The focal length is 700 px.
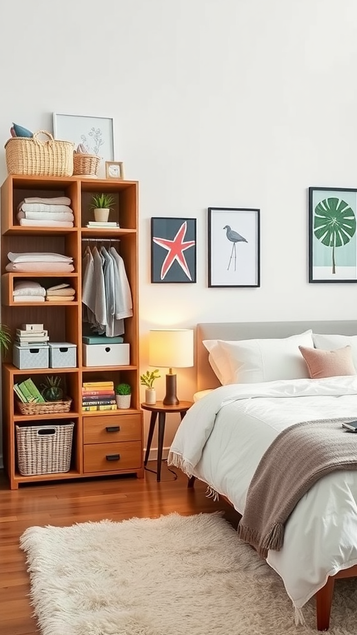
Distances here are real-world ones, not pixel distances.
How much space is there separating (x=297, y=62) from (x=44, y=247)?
2.33 m

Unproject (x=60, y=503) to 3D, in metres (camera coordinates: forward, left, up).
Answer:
(3.91, 0.66, -1.03)

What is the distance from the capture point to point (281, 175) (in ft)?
16.8

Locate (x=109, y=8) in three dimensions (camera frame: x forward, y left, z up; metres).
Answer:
(4.72, 0.46, 2.08)

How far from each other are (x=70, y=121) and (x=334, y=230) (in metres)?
2.10

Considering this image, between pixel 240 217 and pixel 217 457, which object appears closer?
pixel 217 457

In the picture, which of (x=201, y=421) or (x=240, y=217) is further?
(x=240, y=217)

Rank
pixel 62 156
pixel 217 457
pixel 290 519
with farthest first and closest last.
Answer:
1. pixel 62 156
2. pixel 217 457
3. pixel 290 519

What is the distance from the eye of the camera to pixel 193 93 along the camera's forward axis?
4.92m

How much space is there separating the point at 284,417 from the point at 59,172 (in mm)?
2068

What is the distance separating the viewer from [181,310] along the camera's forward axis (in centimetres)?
492

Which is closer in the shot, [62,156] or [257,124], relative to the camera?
[62,156]

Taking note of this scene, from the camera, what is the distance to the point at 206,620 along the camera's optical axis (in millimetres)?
2506

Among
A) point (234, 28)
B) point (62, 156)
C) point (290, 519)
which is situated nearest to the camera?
point (290, 519)

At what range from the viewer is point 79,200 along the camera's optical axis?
4.23m

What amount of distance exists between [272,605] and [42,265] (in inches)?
96.0

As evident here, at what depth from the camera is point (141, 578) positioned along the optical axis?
2844 mm

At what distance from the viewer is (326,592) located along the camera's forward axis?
95.6 inches

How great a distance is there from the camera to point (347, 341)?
4678 millimetres

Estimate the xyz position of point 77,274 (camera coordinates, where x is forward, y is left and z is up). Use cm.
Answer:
(429, 62, 26)

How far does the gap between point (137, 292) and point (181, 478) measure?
120 centimetres

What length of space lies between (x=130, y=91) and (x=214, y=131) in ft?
2.15

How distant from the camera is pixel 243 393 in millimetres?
3738
